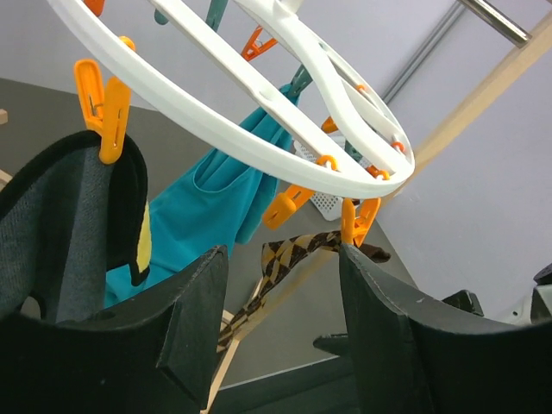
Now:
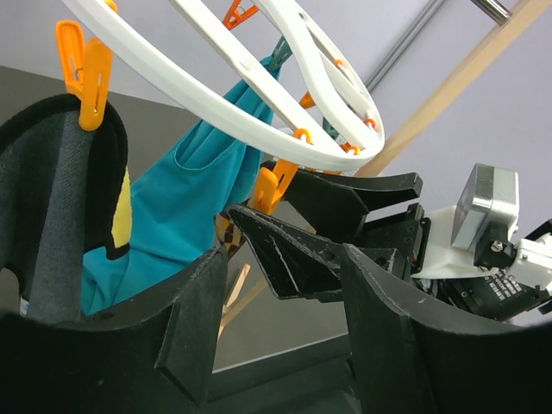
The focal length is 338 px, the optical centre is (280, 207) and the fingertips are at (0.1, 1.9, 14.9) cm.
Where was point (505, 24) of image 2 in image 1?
[524, 47]
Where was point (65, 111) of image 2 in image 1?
[86, 147]
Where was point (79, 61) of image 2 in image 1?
[98, 98]
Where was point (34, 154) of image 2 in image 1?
[57, 190]
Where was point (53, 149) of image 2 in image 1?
[75, 184]
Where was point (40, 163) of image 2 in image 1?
[63, 197]
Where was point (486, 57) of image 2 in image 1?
[504, 81]
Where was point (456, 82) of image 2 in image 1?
[472, 107]
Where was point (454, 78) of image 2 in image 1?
[469, 103]
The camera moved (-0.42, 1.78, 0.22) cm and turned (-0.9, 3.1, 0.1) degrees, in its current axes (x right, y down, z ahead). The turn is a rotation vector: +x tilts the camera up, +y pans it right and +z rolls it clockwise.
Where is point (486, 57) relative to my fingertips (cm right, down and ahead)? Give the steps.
In image 1: (504, 81)
Lens distortion: small
Corrected for the turn = (504, 81) rotated by (0.9, -3.1, -0.1) degrees = (480, 79)
Disparity in y = 79 − 57 = 22 px
Pixels from centre = 79 − 207 = -128 px
Depth = (focal length × move down − pixels from centre × move ahead) / disparity = (338 × 1.78 − (-128) × 0.22) / 22 = (601.64 − (-28.16)) / 22 = 629.8 / 22 = 28.6 cm
Right of the camera ≈ 17.7 cm
Down from the camera ≈ -12.9 cm
Offset = (right, down, depth) − fingertips = (17.7, -12.9, 28.6) − (0.1, 1.9, 14.9) = (17.6, -14.8, 13.7) cm
Would closing now pinch that exact spot? no
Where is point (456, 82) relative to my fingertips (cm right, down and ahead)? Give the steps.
In image 1: (472, 107)
Lens distortion: small
Corrected for the turn = (472, 107) rotated by (0.9, -3.1, -0.1) degrees = (449, 104)
Disparity in y = 104 − 82 = 22 px
Pixels from centre = 104 − 207 = -103 px
Depth = (focal length × move down − pixels from centre × move ahead) / disparity = (338 × 1.78 − (-103) × 0.22) / 22 = (601.64 − (-22.66)) / 22 = 624.3 / 22 = 28.4 cm
Right of the camera ≈ 15.0 cm
Down from the camera ≈ -10.7 cm
Offset = (right, down, depth) − fingertips = (15.0, -10.7, 28.4) − (0.1, 1.9, 14.9) = (14.9, -12.6, 13.5) cm
Would closing now pinch that exact spot? no
